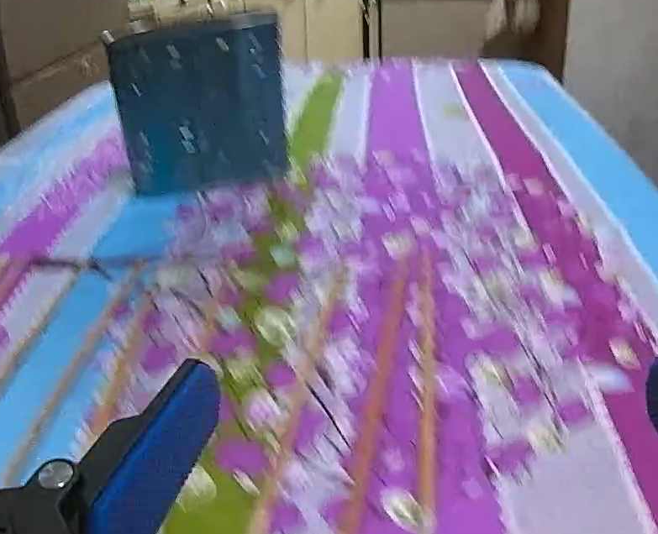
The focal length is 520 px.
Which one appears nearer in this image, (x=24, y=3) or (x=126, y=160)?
(x=126, y=160)

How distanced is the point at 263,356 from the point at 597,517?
0.184 m

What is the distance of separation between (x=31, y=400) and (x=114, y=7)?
1.301 meters

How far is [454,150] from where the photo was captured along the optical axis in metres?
0.473

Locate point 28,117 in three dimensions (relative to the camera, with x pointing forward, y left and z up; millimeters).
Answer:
(939, 663, 294)

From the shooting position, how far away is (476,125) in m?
0.527

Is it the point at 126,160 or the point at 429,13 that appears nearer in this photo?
the point at 126,160

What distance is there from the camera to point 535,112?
0.555 m

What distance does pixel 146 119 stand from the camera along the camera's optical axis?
40.3 cm

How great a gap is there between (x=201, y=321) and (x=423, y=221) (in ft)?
0.578

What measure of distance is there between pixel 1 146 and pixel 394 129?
0.912m

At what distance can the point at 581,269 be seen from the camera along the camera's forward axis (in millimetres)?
307

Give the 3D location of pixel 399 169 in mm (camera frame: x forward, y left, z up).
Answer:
(450, -62, 87)

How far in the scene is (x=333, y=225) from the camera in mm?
380

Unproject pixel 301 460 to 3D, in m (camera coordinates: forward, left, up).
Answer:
(0.221, 0.015, -0.087)

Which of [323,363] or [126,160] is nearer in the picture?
[323,363]

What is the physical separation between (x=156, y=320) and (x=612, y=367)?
0.264 m

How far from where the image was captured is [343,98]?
0.627 metres

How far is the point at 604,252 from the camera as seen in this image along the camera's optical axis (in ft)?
1.046

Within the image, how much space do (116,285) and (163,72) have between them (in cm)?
17.1

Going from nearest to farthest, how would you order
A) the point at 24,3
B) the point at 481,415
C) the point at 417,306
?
the point at 481,415 < the point at 417,306 < the point at 24,3

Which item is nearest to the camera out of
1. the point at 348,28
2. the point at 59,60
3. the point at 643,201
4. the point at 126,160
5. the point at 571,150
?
the point at 643,201

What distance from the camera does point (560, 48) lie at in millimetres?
1401
